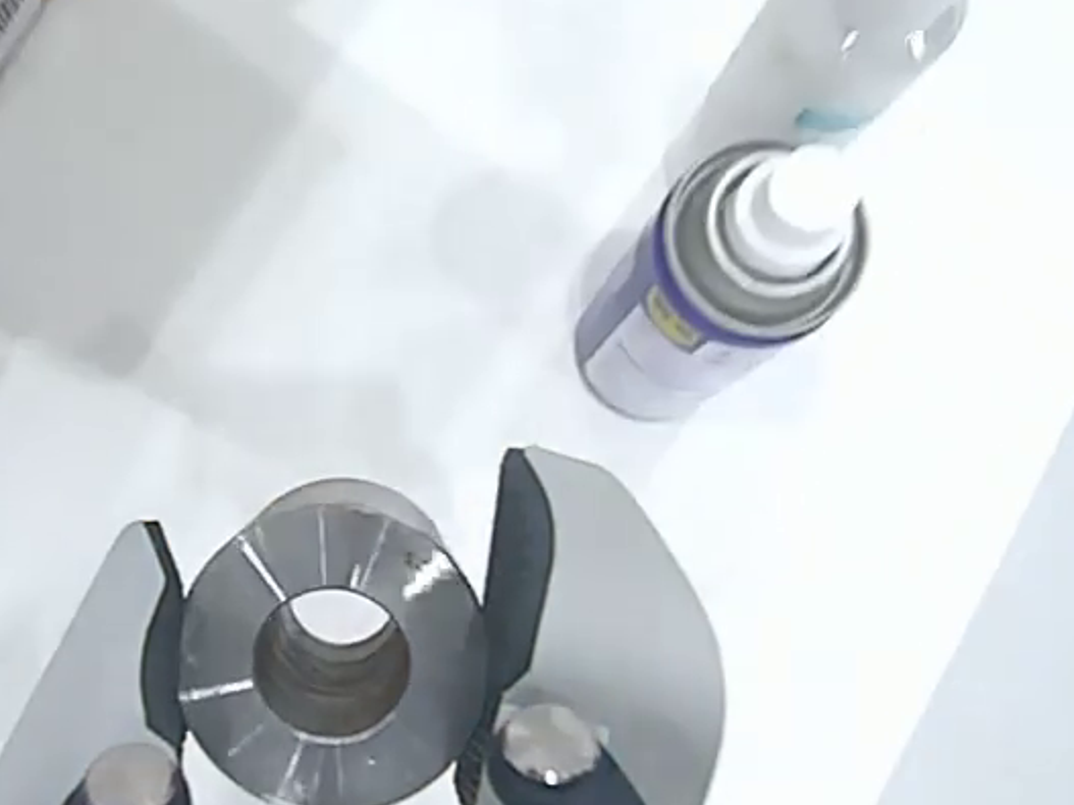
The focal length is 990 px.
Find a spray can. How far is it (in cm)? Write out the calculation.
Location: (757, 243)
Opposite edges: (667, 195), (771, 353)
Span in the image = √((771 − 667)² + (353 − 195)²) = 189 px
Actual span ≈ 4.1 cm
Distance from the camera = focal length × actual span ÷ span in the image = 990 × 4.1 ÷ 189 = 21.5 cm
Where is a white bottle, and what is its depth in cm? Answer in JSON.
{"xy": [865, 13], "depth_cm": 19.9}
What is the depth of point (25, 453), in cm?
29.9
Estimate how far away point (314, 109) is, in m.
0.306
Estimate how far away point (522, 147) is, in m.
0.305
